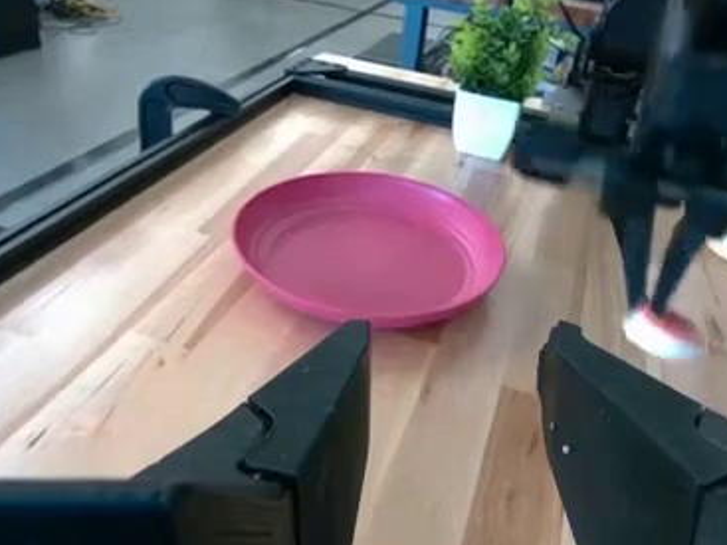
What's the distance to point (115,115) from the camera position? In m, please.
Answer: 3.027 m
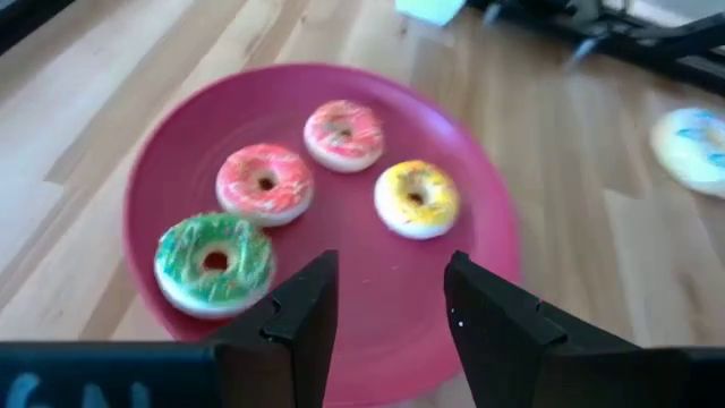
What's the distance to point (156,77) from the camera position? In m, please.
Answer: 0.241 m
